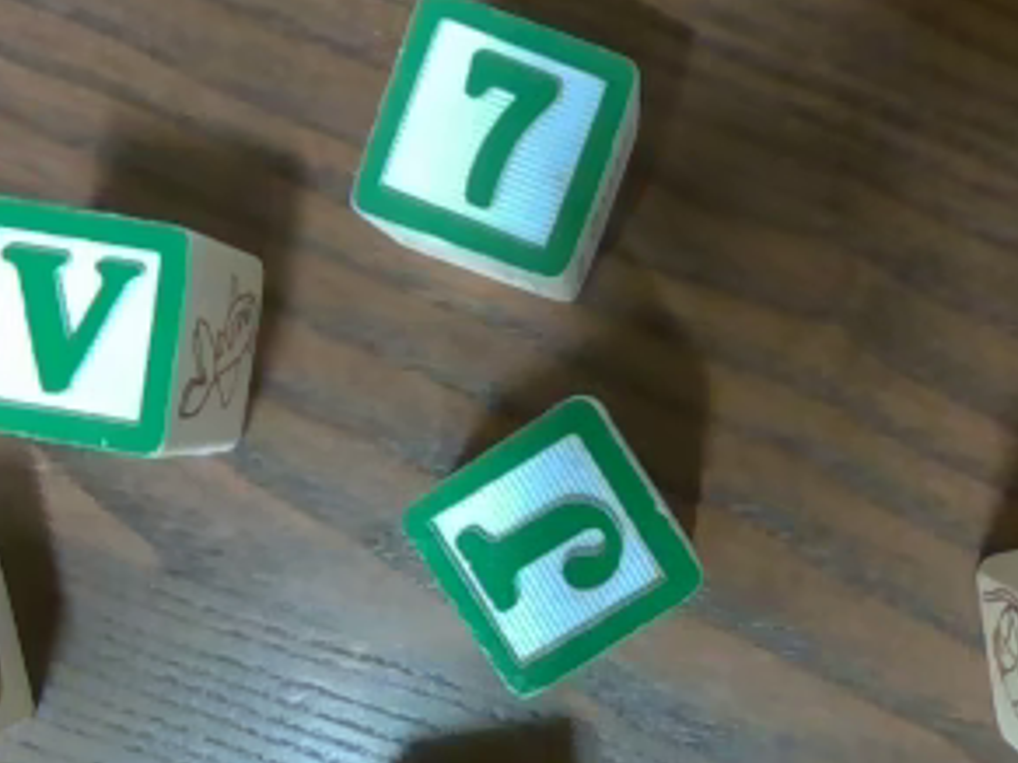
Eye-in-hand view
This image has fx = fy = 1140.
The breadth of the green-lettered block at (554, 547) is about 29 mm.
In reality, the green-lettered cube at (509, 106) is 32 mm wide.
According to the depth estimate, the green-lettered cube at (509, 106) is 144 mm from the camera.
